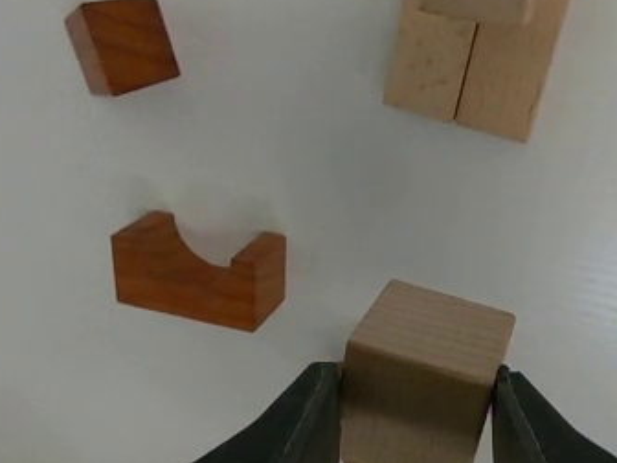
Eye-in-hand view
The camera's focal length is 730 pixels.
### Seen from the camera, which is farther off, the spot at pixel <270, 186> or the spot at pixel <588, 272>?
the spot at pixel <270, 186>

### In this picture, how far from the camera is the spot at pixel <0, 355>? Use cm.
38.1 centimetres

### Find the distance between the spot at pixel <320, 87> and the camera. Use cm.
26.6 centimetres

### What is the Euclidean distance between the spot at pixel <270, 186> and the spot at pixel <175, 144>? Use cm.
4.2 centimetres

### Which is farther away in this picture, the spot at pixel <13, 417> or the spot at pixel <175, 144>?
the spot at pixel <13, 417>

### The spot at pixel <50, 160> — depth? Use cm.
32.4 centimetres

